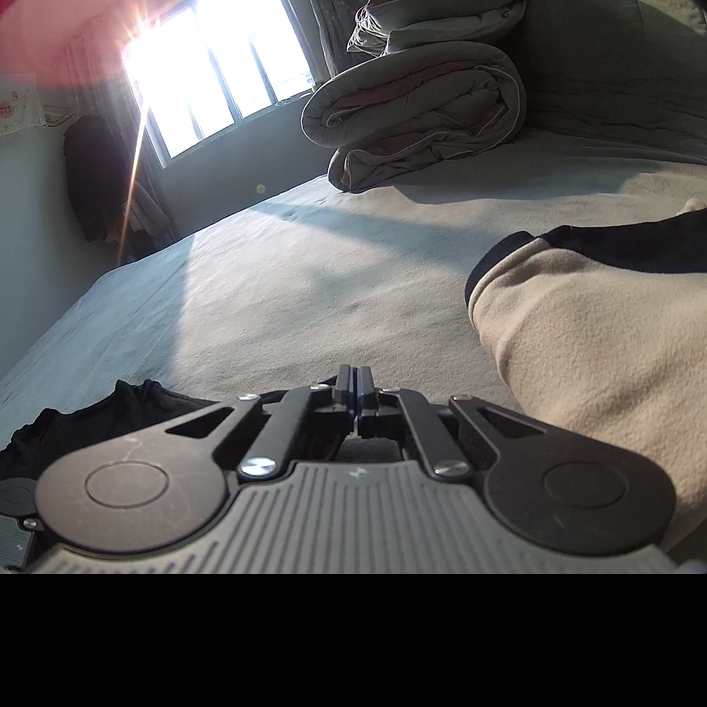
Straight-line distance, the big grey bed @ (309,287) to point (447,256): 0.140 meters.
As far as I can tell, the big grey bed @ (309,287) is 0.329 meters from the camera.
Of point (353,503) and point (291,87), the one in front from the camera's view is point (353,503).
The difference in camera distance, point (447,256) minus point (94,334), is -0.294 meters.
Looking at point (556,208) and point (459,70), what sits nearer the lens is point (556,208).
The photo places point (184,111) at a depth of 2.013 meters.
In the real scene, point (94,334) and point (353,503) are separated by 0.786 meters, point to point.
